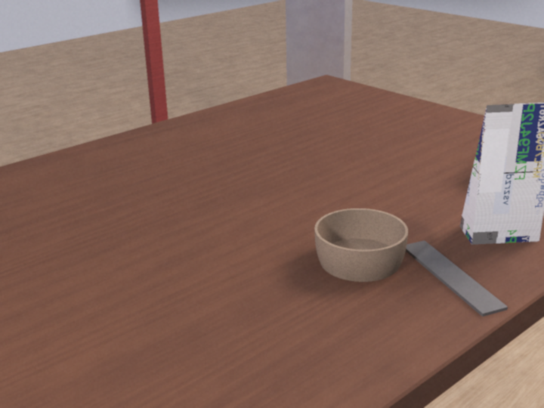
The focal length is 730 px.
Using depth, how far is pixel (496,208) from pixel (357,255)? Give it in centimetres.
16.0

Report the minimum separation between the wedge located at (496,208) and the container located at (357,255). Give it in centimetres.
7.4

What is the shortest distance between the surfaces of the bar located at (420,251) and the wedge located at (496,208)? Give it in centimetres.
4.1

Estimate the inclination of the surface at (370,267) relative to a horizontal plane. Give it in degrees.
82

